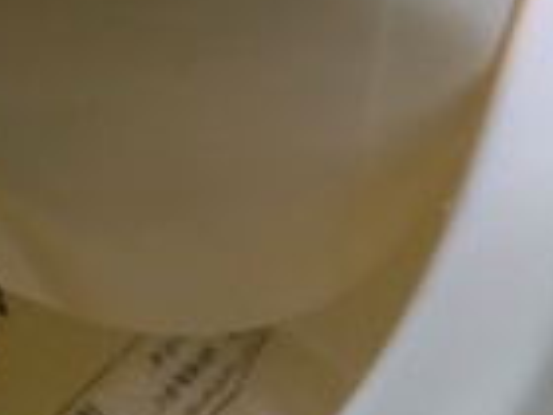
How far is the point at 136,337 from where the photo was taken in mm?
229

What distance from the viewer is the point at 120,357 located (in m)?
0.226

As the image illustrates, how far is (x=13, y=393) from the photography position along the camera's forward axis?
0.218 m

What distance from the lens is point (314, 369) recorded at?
0.751 ft

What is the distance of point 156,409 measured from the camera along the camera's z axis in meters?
0.220
